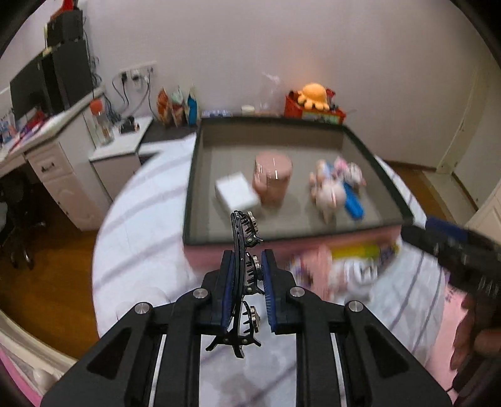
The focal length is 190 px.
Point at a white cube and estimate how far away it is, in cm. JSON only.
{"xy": [237, 193], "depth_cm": 23.1}
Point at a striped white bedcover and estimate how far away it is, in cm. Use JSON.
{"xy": [141, 219], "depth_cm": 22.4}
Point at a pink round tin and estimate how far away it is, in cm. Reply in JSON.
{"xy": [271, 177], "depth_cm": 21.4}
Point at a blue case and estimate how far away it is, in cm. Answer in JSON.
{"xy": [354, 203], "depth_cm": 24.8}
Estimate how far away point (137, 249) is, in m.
0.197
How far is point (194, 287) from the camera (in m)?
0.179
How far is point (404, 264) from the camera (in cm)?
20.0
